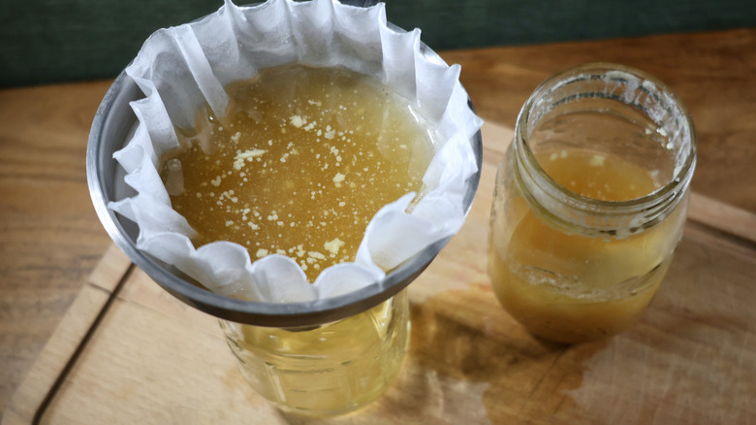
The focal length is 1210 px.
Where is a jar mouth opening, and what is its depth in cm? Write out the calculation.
Position in the image: (598, 204)
Endpoints: (522, 107), (691, 173)
Span in pixels = sqrt((691 - 522)**2 + (173 - 107)**2) = 181 px
True span ~ 6.9 cm
Distance from the camera = focal length * true span / span in pixels = 1210 * 6.9 / 181 = 46.1 cm
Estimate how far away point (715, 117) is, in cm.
62.6
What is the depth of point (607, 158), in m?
0.518
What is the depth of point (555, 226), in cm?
47.3
